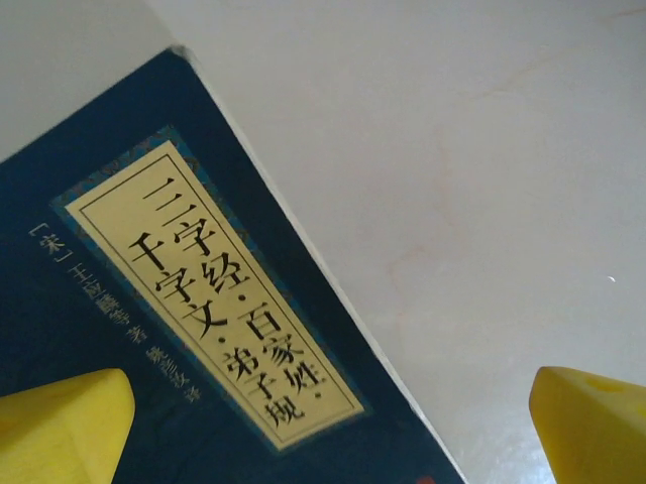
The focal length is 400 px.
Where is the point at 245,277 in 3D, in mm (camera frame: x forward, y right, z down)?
(107, -21, 10)

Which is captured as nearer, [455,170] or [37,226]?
[37,226]

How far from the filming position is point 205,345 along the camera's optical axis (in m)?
0.111

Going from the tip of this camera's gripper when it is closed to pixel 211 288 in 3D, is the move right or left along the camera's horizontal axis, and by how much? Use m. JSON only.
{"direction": "left", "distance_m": 0.031}

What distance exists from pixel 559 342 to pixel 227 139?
0.469 ft

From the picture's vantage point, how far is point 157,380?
0.112m

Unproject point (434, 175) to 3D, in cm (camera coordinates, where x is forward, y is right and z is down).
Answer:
(12.2, 3.4, -2.0)

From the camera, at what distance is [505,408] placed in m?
0.157

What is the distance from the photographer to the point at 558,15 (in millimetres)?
115

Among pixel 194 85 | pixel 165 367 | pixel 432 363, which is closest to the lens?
pixel 194 85

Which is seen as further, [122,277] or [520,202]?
[520,202]

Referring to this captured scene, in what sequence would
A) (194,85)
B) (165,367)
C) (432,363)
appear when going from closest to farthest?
(194,85)
(165,367)
(432,363)

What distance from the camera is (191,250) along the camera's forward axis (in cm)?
10.2

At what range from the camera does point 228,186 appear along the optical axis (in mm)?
99

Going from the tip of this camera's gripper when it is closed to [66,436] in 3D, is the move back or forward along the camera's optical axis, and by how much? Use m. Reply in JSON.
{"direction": "back", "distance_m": 0.021}

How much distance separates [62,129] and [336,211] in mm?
71

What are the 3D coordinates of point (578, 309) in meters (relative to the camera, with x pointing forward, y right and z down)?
(0.149, 0.097, 0.026)

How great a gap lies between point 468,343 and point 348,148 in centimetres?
8.4

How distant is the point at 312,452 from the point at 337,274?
5.8 cm

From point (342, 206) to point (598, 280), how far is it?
10.4 centimetres

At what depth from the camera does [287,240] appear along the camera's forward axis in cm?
10.6

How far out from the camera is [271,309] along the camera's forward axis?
0.363ft

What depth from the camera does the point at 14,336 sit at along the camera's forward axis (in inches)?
3.96

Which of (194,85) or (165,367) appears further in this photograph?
(165,367)

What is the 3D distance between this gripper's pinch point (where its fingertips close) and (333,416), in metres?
0.037

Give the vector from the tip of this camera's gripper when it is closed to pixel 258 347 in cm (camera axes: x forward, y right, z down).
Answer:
(2.0, -2.0, -0.5)

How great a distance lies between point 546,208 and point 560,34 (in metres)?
0.053
